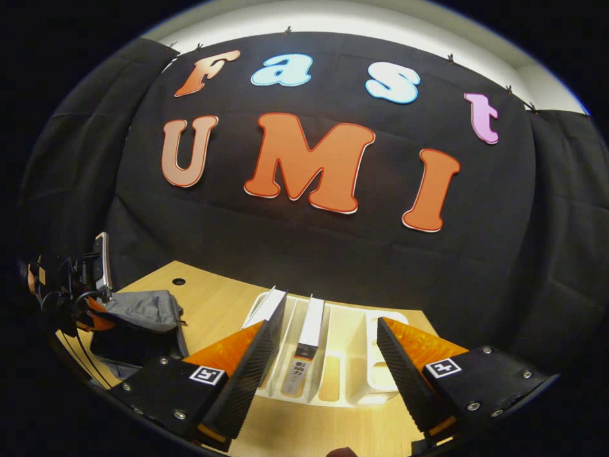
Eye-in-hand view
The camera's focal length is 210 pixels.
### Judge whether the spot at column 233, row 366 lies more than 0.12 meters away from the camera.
Nope

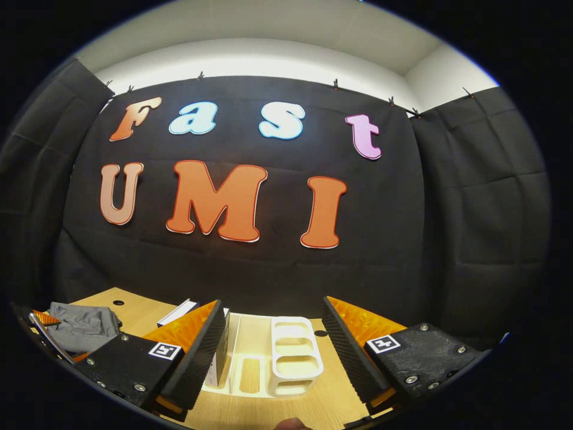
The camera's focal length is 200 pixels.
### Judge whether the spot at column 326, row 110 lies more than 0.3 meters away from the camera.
Yep

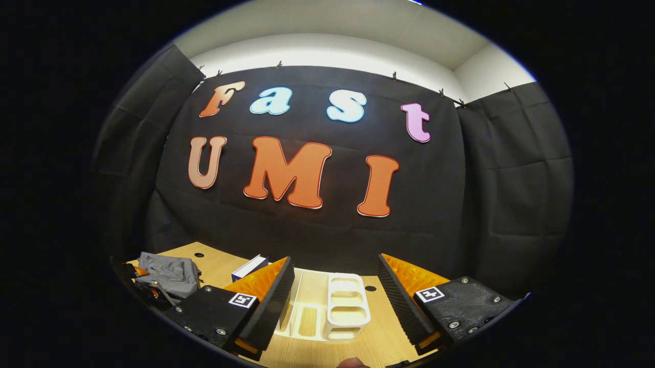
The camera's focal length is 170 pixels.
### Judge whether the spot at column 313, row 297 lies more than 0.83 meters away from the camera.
Nope

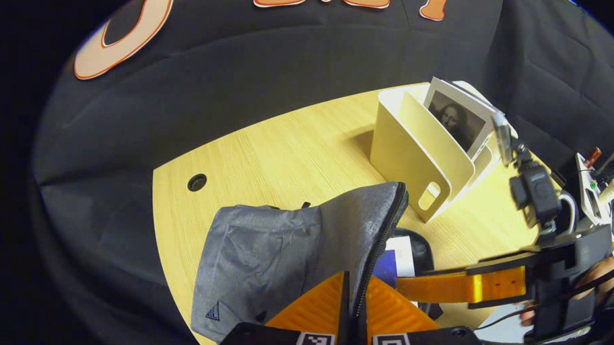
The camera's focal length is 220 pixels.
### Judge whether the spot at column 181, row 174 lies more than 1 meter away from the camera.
Nope

